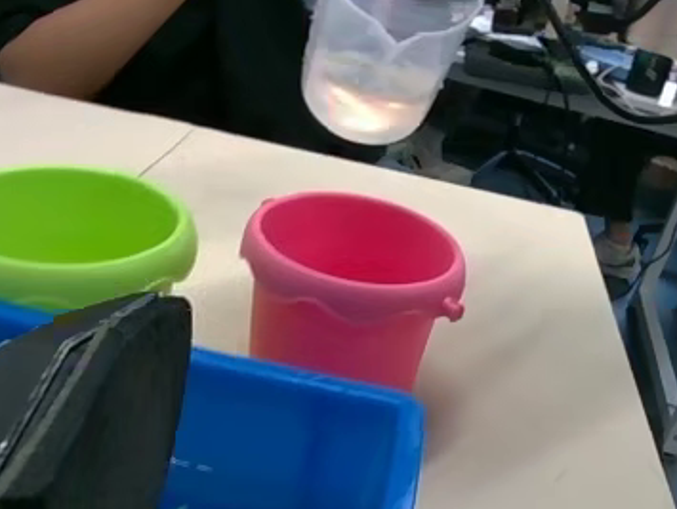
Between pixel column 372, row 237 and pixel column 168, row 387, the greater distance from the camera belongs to pixel column 372, row 237.
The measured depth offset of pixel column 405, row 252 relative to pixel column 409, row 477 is 0.167 metres.
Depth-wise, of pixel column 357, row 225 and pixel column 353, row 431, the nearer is pixel column 353, row 431.
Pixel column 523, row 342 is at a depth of 0.498 metres.
